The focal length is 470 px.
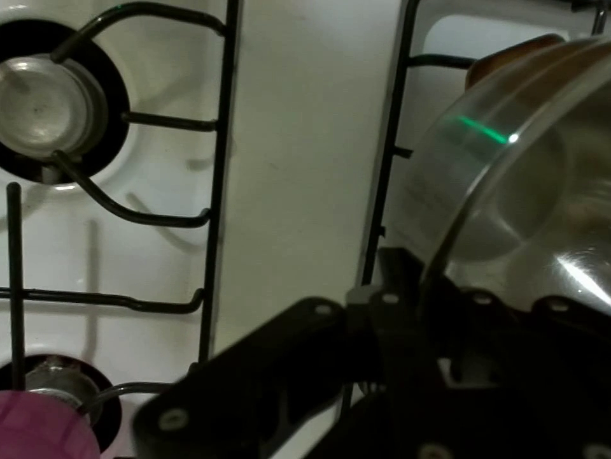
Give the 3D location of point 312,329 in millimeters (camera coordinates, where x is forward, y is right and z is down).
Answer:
(112, 2, 24)

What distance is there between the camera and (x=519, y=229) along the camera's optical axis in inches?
8.35

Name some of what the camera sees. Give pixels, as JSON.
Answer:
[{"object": "bowl", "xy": [515, 190]}]

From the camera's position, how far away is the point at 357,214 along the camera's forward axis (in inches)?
13.28

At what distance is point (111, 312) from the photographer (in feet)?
1.121

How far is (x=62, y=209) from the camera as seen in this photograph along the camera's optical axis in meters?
0.318

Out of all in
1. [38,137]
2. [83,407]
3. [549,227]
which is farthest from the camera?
[83,407]

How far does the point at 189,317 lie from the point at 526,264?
236 millimetres

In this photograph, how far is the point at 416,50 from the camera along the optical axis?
0.310m

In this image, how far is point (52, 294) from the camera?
331 mm

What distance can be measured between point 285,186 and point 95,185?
12.2 cm

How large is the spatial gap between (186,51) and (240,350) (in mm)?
253

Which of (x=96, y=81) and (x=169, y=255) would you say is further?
(x=169, y=255)

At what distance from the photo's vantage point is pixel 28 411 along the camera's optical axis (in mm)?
276

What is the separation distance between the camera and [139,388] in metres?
0.353

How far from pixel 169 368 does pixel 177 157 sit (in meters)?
0.160

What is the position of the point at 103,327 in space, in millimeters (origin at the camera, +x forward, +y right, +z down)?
(344, -147, 71)

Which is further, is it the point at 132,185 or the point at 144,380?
the point at 144,380
